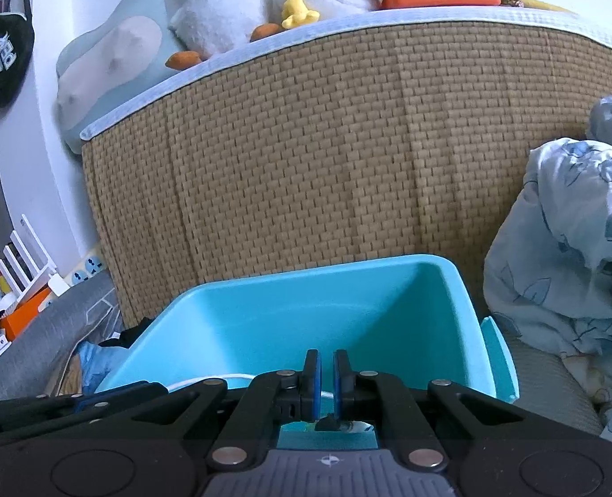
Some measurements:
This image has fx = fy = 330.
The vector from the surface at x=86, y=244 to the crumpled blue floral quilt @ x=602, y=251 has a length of 79 cm.
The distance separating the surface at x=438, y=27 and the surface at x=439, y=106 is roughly 12 cm.
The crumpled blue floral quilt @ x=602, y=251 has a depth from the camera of 17 cm.
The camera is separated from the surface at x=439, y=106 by 37 cm.
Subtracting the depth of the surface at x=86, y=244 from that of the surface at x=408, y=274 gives -33 cm.
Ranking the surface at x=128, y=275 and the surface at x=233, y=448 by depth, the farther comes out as the surface at x=128, y=275.
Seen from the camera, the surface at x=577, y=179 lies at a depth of 20 cm.
